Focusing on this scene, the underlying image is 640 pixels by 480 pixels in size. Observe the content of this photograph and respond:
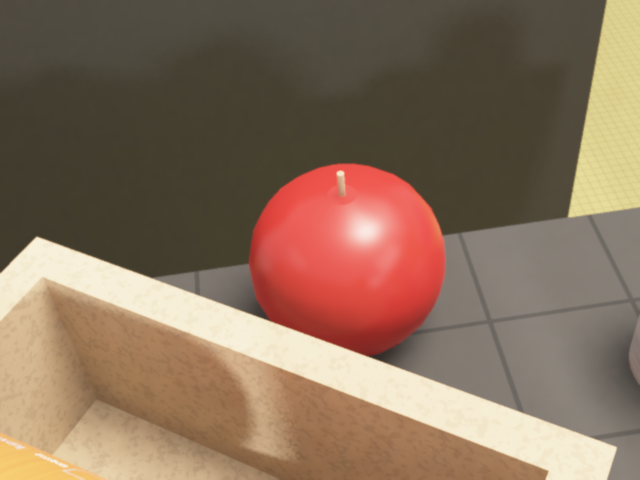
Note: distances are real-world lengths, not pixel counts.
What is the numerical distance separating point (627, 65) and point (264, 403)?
69.08 inches

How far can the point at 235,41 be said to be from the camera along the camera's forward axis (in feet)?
2.17

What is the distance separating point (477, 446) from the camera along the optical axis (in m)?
0.24

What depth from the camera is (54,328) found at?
30.8 centimetres

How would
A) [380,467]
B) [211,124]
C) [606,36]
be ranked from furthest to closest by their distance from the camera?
[606,36] > [211,124] > [380,467]

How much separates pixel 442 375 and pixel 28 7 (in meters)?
0.43

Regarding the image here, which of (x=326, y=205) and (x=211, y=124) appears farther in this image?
(x=211, y=124)

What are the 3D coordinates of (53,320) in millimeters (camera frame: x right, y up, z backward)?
(-93, -28, -306)

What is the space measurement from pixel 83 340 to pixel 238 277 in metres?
0.09

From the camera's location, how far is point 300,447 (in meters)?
0.29

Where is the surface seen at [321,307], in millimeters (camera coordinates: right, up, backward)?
(1, -24, -311)

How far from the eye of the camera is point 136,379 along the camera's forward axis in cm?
31.5

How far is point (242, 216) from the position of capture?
78.9 cm

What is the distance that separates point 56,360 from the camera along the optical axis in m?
0.31

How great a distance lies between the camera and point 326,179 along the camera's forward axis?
1.072ft

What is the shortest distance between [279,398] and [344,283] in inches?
2.04

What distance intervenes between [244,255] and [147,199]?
4.43 inches

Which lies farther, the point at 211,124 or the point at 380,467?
the point at 211,124

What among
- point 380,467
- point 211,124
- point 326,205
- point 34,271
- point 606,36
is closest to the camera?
point 380,467

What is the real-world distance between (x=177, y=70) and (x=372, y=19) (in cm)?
15.3

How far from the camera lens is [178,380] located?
0.981ft

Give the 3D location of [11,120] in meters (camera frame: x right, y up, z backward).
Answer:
(-0.240, 0.093, -0.686)

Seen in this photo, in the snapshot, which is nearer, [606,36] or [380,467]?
[380,467]
